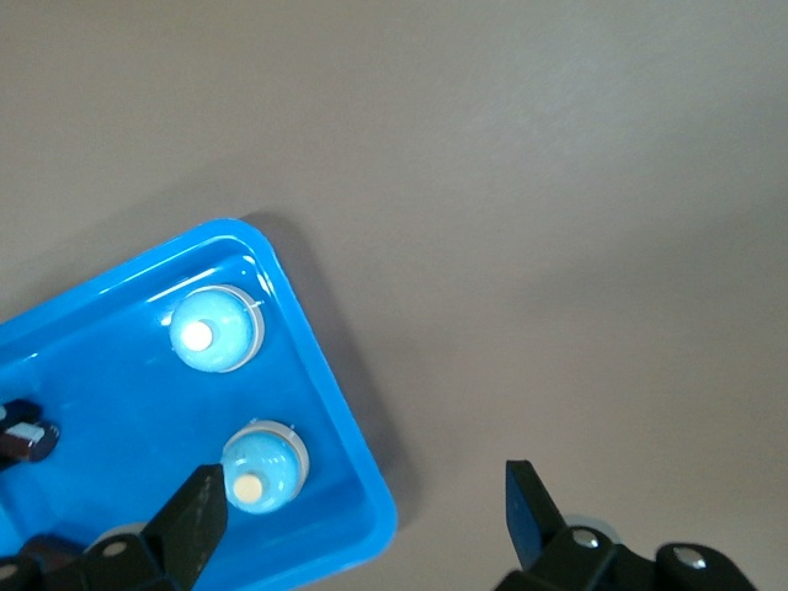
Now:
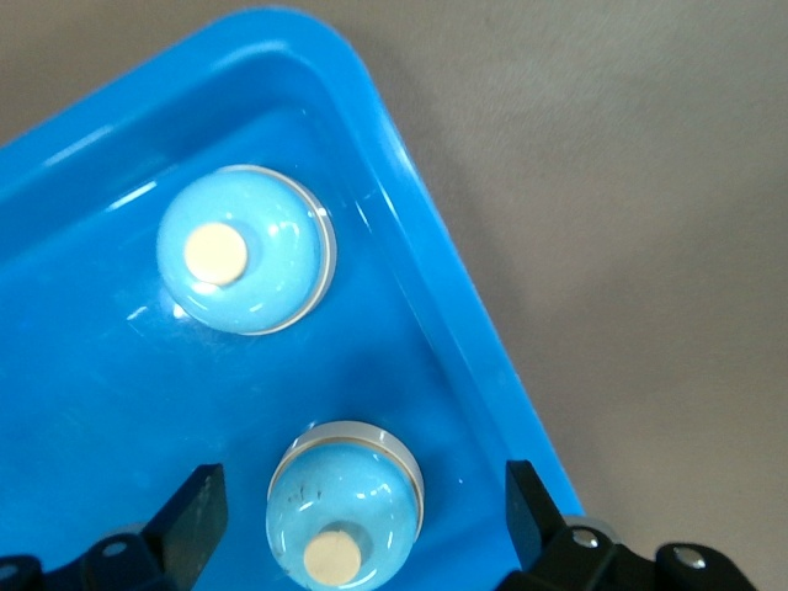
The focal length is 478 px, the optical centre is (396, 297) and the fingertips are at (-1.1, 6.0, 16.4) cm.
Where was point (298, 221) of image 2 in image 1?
[239, 314]
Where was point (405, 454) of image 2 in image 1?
[297, 441]
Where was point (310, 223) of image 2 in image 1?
[246, 315]
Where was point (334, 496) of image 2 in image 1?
[252, 458]
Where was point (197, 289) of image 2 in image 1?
[188, 352]
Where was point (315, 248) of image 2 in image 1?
[249, 327]
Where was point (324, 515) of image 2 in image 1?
[245, 467]
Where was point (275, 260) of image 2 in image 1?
[227, 336]
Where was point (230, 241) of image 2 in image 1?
[204, 330]
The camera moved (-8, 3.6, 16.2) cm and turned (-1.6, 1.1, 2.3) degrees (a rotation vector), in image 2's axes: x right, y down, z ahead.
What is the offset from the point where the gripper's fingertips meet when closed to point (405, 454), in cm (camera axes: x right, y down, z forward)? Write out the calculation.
Same point in image 1: (297, 441)
Lens distortion: small
With the camera's turn undone = (297, 441) rotated by (1.6, -1.1, -2.3) degrees = (294, 431)
Disparity in x = 294 - 405 = -111 px
Pixels from centre = 294 - 396 = -102 px
Depth = (focal length * move right - pixels from centre * move ahead) / disparity = (478 * (-8) - (-102) * 16.2) / (-111) = (-3824 - (-1652.4)) / (-111) = -2171.6 / (-111) = 19.6 cm
Right of the camera = (x - centre x) * depth / focal length = (405 - 396) * 19.6 / 478 = 0.4 cm
Down from the camera = (y - centre y) * depth / focal length = (454 - 297) * 19.6 / 478 = 6.4 cm
Offset = (right, down, depth) - fingertips = (0.4, 6.4, 19.6) - (-1.1, 6.0, 16.4) = (1.5, 0.4, 3.2) cm
Between the fingers? no
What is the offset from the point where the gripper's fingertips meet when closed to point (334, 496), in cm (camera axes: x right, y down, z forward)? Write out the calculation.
Same point in image 1: (252, 458)
Lens distortion: small
With the camera's turn undone = (252, 458) rotated by (1.6, -1.1, -2.3) degrees = (250, 450)
Disparity in x = 250 - 334 = -84 px
Pixels from centre = 250 - 396 = -146 px
Depth = (focal length * move right - pixels from centre * move ahead) / disparity = (478 * (-8) - (-146) * 16.2) / (-84) = (-3824 - (-2365.2)) / (-84) = -1458.8 / (-84) = 17.4 cm
Right of the camera = (x - centre x) * depth / focal length = (334 - 396) * 17.4 / 478 = -2.3 cm
Down from the camera = (y - centre y) * depth / focal length = (496 - 297) * 17.4 / 478 = 7.2 cm
Offset = (right, down, depth) - fingertips = (-2.3, 7.2, 17.4) - (-1.1, 6.0, 16.4) = (-1.2, 1.2, 1.0) cm
Between the fingers? maybe
